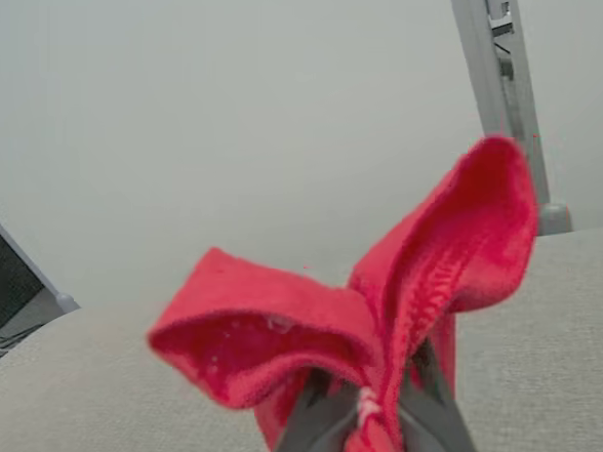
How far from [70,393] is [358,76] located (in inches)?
18.93

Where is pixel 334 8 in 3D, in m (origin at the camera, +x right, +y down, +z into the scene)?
(0.041, -0.265, 0.626)

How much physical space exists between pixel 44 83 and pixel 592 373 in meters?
0.87

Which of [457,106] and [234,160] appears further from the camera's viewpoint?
[234,160]

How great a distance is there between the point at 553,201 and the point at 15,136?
2.907 ft

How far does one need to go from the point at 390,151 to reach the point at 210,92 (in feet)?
0.89

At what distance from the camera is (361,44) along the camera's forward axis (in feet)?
2.08

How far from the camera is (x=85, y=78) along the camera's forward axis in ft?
2.69

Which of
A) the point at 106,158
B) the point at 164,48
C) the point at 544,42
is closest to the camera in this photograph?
the point at 544,42

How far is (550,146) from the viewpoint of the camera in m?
0.62

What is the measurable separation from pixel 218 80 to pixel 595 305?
1.924ft

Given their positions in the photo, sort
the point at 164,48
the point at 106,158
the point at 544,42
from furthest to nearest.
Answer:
the point at 106,158 > the point at 164,48 > the point at 544,42

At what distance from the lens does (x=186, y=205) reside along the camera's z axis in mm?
888

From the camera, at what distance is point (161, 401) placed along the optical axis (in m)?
0.41

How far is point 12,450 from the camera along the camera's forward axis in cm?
45.1

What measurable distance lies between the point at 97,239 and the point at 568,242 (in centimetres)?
87.0

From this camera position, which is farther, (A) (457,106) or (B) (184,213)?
(B) (184,213)

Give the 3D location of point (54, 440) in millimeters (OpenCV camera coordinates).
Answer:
(-200, 175, 432)

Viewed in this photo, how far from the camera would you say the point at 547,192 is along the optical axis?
642 mm

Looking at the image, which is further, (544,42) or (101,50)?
(101,50)

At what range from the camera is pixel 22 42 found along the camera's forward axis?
82.4 cm

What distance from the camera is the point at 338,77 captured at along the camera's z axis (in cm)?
66.9

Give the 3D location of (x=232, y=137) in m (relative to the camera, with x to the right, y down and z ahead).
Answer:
(-0.102, -0.131, 0.781)
